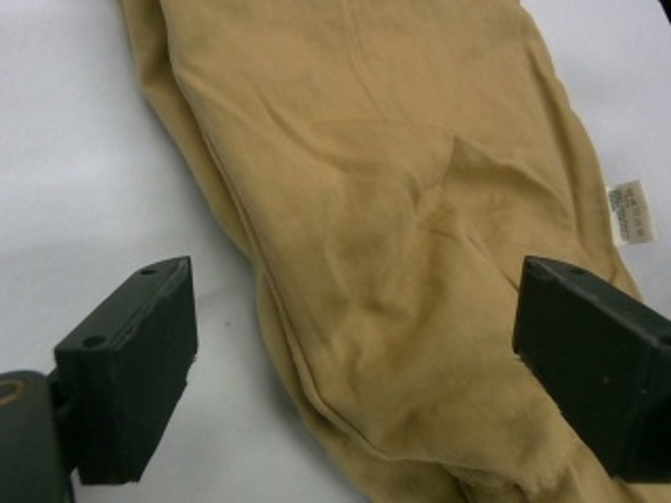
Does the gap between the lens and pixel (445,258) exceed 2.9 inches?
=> Yes.
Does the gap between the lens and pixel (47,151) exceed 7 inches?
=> No.
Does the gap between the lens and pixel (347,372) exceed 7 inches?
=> No.
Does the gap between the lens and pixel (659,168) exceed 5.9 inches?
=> Yes.
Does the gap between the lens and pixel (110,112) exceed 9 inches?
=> No.
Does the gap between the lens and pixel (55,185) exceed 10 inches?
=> No.
